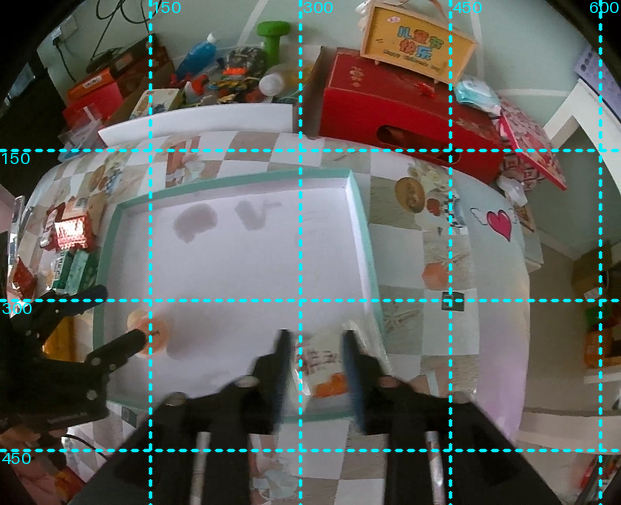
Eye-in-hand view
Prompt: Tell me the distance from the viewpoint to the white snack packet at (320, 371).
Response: Somewhere near 18.8 centimeters.

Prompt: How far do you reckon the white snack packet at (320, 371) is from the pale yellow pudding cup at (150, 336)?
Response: Around 14.8 centimeters.

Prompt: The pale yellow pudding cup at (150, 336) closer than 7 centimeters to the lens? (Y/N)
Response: N

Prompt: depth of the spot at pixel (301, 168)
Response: Approximately 26.6 centimeters.

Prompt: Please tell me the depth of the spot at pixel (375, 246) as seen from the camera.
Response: Roughly 24.4 centimeters.

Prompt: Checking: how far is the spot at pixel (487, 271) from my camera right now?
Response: That's 24.0 centimeters.

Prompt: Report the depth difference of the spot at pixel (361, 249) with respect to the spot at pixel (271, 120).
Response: Just about -4.8 centimeters.

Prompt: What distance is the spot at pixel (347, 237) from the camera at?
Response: Maybe 24.3 centimeters.

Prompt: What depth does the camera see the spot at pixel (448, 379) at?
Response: It's about 18.8 centimeters away.

